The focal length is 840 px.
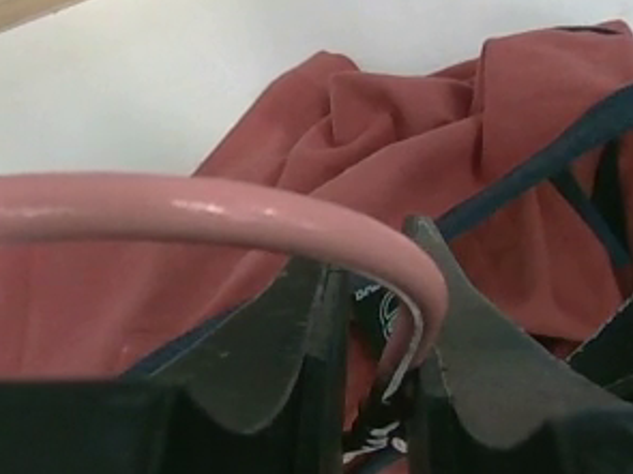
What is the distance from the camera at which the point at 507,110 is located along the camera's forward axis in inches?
11.09

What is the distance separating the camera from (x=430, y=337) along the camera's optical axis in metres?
0.096

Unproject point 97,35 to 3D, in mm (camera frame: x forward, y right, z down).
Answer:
(372, -98, -90)

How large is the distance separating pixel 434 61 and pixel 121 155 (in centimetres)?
15.0

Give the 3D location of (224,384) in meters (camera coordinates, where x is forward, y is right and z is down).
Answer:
(0.081, -0.008, 0.014)

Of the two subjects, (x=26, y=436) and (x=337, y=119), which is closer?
(x=26, y=436)

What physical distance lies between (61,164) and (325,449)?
287 millimetres

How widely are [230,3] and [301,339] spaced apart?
12.44 inches

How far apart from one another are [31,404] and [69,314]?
0.212m

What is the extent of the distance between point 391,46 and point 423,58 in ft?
0.054

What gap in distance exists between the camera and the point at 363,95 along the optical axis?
1.052 feet

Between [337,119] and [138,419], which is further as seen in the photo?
[337,119]

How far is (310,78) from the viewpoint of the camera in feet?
1.211

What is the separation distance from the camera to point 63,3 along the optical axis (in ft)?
1.210

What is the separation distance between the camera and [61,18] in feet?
1.221

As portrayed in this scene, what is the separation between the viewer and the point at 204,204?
0.072 metres

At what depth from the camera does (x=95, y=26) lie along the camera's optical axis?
373 mm

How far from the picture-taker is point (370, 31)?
1.280ft

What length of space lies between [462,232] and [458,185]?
2.1 centimetres

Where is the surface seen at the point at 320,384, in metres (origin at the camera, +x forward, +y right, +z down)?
(0.092, 0.001, 0.015)
